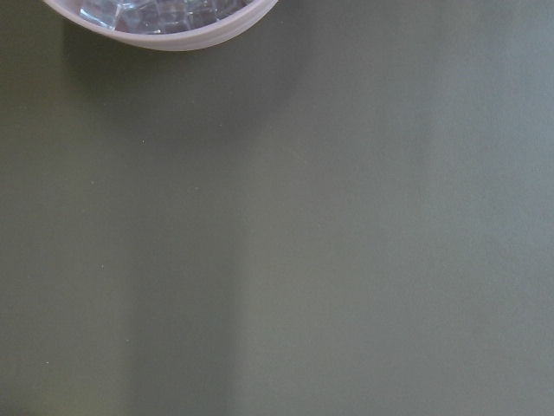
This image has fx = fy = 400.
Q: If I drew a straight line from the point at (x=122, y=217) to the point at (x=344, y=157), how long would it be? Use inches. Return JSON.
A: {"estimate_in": 7.5}
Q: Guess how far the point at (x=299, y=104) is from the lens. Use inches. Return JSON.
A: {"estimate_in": 12.7}
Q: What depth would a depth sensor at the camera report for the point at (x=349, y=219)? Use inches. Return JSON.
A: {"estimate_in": 12.8}
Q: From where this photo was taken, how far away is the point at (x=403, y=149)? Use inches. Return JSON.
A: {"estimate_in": 12.7}
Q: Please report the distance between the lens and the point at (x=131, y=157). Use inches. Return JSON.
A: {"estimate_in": 13.0}
